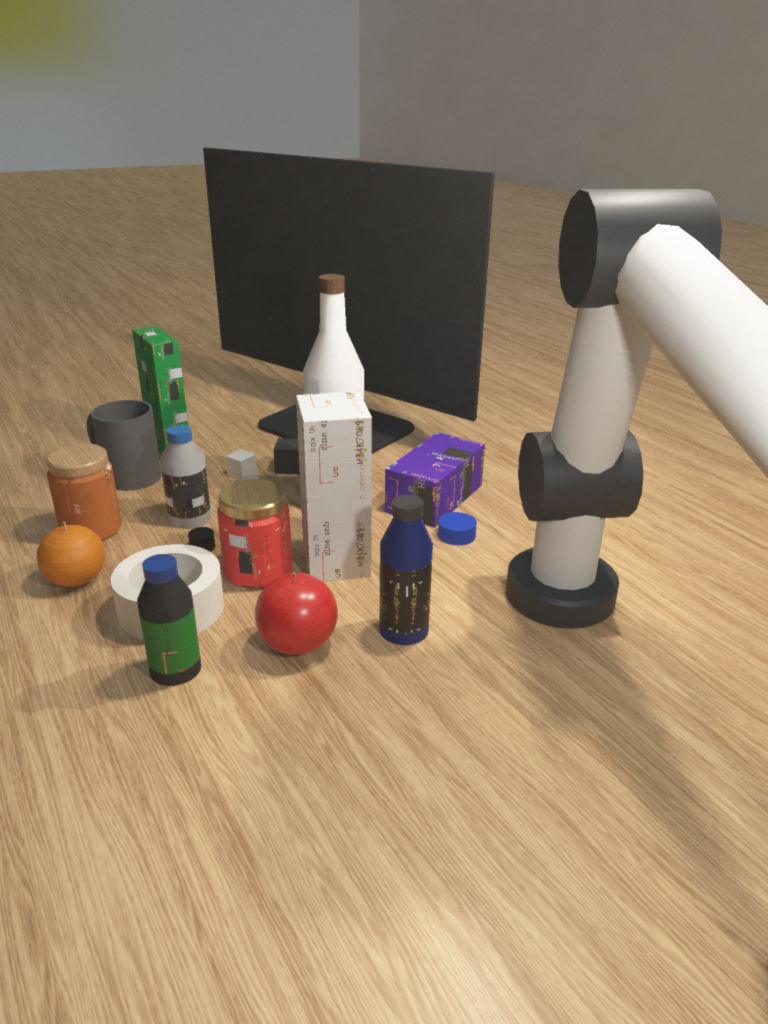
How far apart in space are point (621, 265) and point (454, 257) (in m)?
0.45

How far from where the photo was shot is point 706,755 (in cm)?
67.1

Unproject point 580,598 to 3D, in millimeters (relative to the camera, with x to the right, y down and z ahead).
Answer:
(205, 90, 812)

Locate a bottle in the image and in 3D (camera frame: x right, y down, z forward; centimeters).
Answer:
[168,623], at (-19.5, 10.1, 70.5)

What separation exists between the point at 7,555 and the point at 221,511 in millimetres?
290

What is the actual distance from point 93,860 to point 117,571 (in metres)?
0.32

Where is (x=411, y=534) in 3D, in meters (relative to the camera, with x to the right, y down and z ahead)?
(0.026, 0.021, 0.743)

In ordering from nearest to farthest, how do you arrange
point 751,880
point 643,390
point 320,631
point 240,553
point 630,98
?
point 751,880 < point 320,631 < point 240,553 < point 643,390 < point 630,98

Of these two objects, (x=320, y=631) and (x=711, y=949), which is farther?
(x=320, y=631)

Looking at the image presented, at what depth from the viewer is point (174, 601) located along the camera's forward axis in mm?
702

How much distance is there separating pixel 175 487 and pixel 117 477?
154 millimetres

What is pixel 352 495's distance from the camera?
848mm

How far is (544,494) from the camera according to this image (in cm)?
75.2

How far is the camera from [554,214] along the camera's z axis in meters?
3.34

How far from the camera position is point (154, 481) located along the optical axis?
1103 mm

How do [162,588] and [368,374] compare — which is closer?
[162,588]

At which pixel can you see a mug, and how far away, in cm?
(127,442), 105.2 cm

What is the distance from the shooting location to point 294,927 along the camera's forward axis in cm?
53.1

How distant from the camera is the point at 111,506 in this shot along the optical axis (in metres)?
0.96
